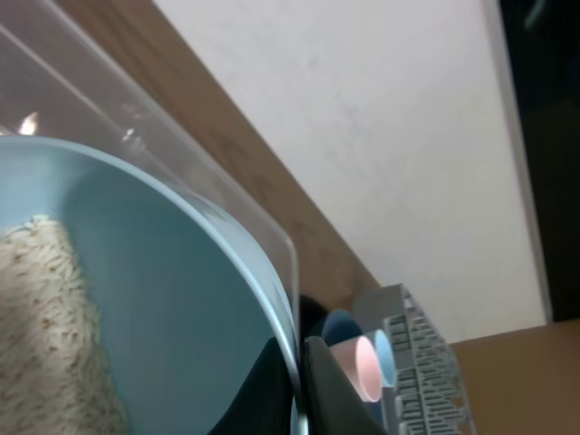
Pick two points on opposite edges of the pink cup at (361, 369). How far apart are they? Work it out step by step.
Physical size ≈ 8.1 cm
Opposite edges: (348, 341), (377, 400)
Size in the image = √((377 − 348)² + (400 − 341)²) = 66 px
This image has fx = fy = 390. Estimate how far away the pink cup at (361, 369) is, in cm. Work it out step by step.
Depth = focal length × physical size / size in the image = 390 × 8.1 / 66 = 47.9 cm
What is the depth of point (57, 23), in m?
0.242
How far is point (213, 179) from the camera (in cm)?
30.3
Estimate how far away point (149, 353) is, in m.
0.125
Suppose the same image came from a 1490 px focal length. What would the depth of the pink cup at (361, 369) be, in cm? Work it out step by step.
Depth = focal length × physical size / size in the image = 1490 × 8.1 / 66 = 182.9 cm
